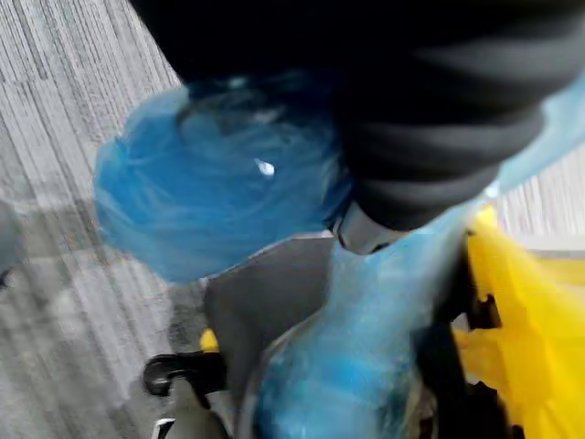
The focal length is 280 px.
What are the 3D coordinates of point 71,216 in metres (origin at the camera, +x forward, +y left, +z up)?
(0.451, 0.371, 0.018)

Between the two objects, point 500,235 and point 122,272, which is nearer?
point 500,235

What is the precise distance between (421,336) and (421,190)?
9.8 centimetres

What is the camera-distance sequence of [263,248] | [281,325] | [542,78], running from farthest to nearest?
1. [281,325]
2. [263,248]
3. [542,78]

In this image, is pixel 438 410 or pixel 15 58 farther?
pixel 15 58

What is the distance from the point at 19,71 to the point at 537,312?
0.66 m

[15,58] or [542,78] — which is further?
[15,58]

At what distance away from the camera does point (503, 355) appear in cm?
10.8

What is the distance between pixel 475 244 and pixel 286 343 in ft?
0.32

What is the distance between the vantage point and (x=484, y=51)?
0.04 metres

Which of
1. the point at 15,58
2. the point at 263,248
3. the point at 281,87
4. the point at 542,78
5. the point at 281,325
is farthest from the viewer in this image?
the point at 15,58

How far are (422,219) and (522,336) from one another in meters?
0.07

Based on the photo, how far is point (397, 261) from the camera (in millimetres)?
127

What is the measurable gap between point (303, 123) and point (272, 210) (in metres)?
0.03

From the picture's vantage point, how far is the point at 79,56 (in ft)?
1.47

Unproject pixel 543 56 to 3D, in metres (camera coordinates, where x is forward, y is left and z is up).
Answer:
(0.042, -0.037, 0.026)

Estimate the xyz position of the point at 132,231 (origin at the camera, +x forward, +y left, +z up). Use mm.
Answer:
(101, 61, -2)

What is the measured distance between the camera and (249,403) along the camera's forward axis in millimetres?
140

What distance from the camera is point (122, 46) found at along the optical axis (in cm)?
47.7

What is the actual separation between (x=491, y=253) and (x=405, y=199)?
0.258 ft

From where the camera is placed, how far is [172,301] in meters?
0.53

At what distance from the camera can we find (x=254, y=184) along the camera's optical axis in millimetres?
87

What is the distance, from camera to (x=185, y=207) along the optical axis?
0.307 ft
